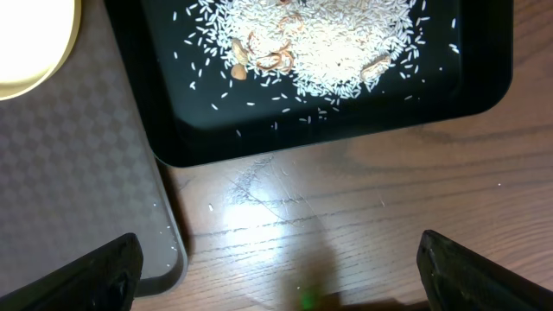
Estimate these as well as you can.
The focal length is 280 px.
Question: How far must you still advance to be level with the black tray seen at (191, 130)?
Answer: around 17.0 cm

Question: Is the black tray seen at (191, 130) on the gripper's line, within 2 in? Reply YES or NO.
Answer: NO

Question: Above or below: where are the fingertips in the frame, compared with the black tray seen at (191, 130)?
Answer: below

